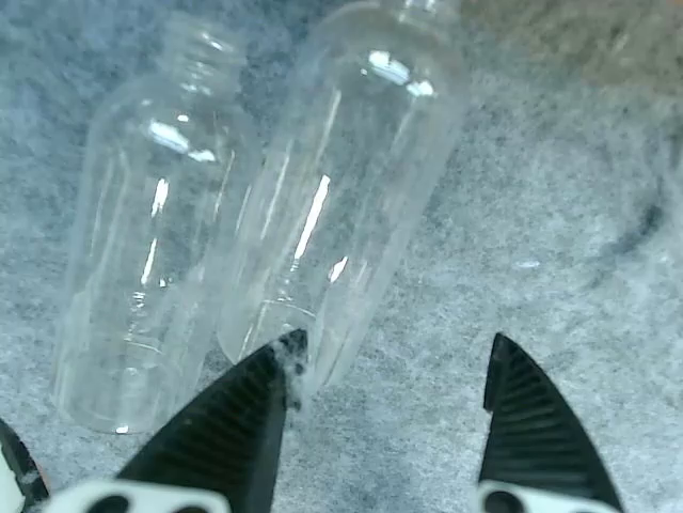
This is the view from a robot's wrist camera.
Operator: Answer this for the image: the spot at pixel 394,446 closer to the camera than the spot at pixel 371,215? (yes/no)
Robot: No
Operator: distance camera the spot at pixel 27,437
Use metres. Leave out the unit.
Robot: 0.189
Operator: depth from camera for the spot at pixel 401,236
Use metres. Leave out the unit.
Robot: 0.151
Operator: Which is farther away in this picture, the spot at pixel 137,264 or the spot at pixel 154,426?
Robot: spot at pixel 154,426
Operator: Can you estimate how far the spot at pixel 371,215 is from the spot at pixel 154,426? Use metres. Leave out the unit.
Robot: 0.118
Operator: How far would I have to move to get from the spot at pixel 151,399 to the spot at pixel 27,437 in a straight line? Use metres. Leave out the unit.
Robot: 0.058
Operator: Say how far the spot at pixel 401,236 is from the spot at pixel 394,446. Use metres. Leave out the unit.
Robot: 0.085
